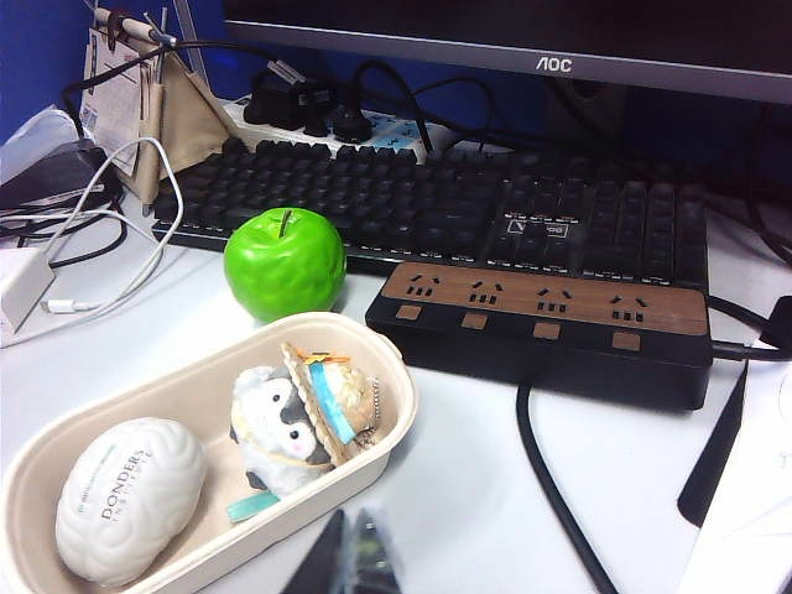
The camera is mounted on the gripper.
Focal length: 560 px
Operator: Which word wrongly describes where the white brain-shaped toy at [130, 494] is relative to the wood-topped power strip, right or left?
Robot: Right
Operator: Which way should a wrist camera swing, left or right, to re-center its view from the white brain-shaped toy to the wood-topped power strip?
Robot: Right
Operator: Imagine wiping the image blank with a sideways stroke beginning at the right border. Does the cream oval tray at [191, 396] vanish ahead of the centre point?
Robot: No
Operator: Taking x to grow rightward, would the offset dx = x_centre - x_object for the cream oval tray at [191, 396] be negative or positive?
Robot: Positive
